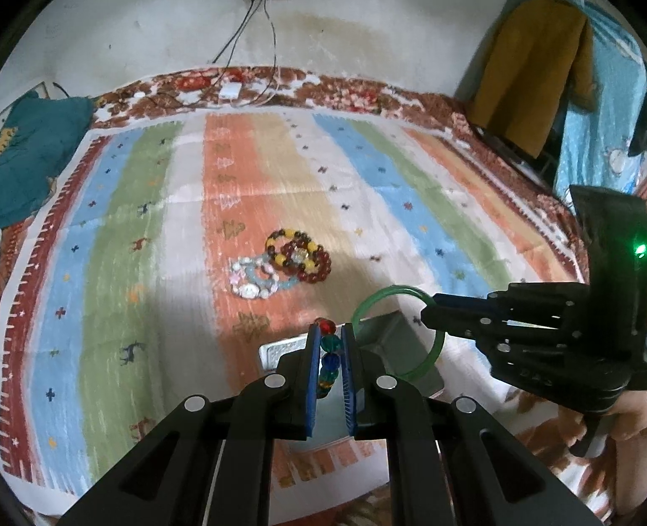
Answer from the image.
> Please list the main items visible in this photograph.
The photograph shows a striped cloth, several beaded bracelets, a green ring, a grey metallic container, two black grippers, hanging garments, a teal pillow or cloth, cables and part of a person's hand.
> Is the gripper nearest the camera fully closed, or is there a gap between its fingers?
There is a gap between its fingers, so it is not fully closed.
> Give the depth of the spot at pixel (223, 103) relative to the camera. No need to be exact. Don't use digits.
Six hundred sixty-eight millimetres.
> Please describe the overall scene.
Two black grippers are working above a bed-like surface covered with a multicoloured striped cloth, where beaded bracelets lie near a grey metallic container. One gripper holds a green ring above the container, while the nearer one has a strand of colourful beads between its fingers. A pale wall, cables and hanging garments are visible in the background.
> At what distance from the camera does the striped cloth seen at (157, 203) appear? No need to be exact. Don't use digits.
Three hundred fifty-five millimetres.
